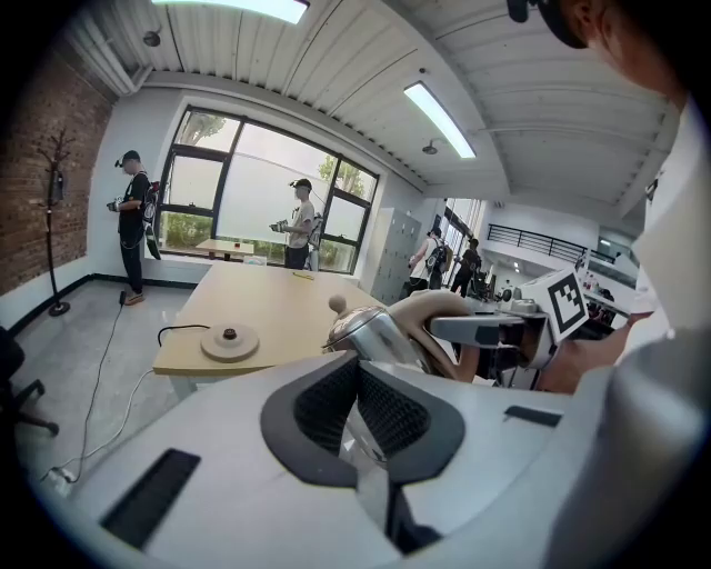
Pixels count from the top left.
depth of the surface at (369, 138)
Roughly 229.6 cm.
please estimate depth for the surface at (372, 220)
Roughly 315.8 cm.
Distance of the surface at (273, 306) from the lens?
Roughly 65.4 cm.
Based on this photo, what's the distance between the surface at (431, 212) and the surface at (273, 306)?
Roughly 436.5 cm.
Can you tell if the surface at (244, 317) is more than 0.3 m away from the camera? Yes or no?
Yes.
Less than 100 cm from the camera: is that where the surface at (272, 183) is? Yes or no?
No.
